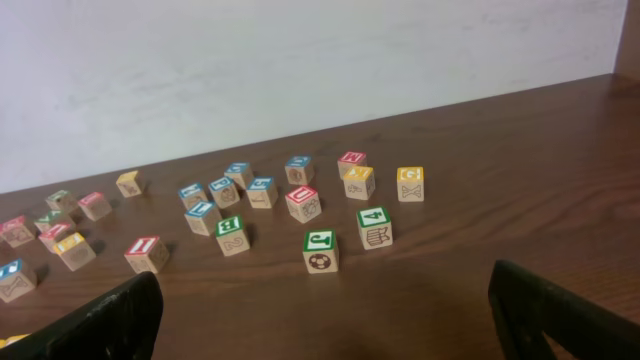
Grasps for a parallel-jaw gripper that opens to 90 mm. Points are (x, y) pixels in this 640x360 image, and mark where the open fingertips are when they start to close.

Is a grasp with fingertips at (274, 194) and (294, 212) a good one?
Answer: No

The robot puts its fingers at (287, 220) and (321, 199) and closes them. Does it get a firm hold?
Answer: Yes

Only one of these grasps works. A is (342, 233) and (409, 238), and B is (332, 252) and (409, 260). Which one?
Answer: A

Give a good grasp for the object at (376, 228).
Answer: [[351, 238], [399, 229]]

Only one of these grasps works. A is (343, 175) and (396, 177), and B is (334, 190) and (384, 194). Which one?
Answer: B

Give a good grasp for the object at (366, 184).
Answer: [[342, 186], [380, 191]]

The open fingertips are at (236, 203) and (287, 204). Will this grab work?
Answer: Yes

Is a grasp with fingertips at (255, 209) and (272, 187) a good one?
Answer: Yes

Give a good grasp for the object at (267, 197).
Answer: [[257, 215], [278, 183]]

